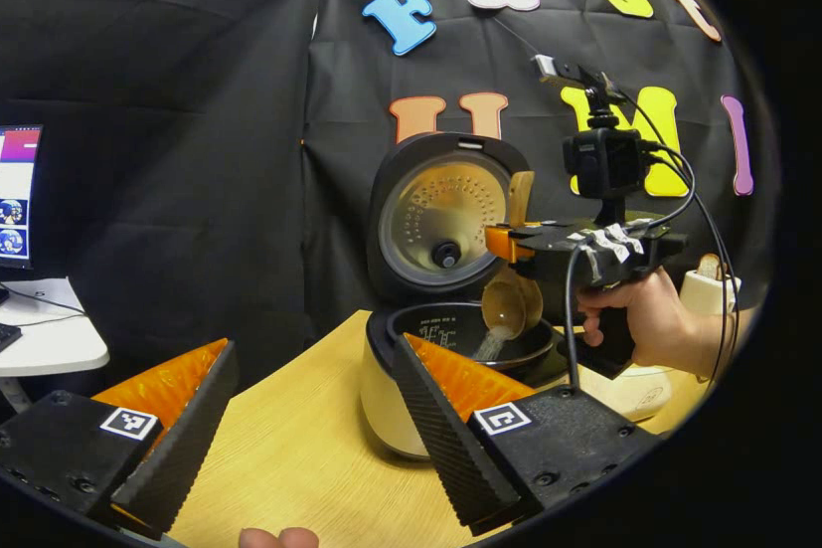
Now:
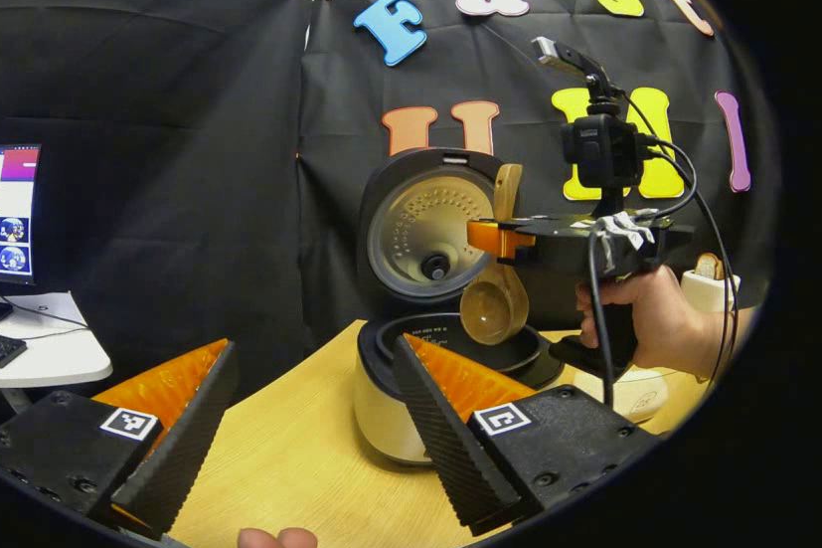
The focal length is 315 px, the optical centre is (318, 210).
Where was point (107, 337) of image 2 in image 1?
[104, 324]
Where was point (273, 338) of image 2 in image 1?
[273, 328]
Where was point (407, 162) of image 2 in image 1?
[419, 146]
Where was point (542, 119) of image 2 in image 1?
[551, 113]
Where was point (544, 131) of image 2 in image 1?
[552, 125]
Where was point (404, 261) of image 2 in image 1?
[414, 247]
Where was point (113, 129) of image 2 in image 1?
[117, 112]
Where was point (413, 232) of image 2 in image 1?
[425, 217]
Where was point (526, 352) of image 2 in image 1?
[536, 346]
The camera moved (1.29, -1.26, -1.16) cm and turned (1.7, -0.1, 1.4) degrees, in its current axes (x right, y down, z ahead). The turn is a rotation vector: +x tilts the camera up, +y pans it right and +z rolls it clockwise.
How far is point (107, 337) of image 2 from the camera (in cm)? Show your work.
Match in image 1: (104, 324)
Lens distortion: too large to triangulate
Estimated depth ≈ 61.7 cm
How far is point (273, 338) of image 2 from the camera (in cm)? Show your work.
Match in image 1: (273, 328)
Lens distortion: too large to triangulate
Estimated depth ≈ 88.3 cm
